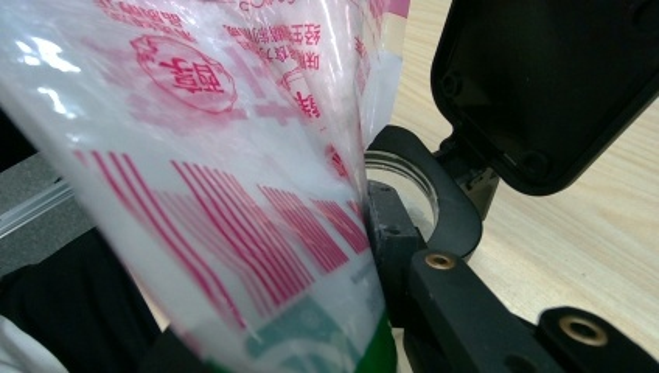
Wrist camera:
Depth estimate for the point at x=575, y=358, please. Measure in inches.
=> Approximately 1.9 in
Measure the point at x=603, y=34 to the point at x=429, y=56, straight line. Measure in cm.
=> Approximately 24.7 cm
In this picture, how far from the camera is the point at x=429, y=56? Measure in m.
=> Approximately 0.315 m
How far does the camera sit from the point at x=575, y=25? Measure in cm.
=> Approximately 8.9 cm
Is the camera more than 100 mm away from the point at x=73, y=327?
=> Yes
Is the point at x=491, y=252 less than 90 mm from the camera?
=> No
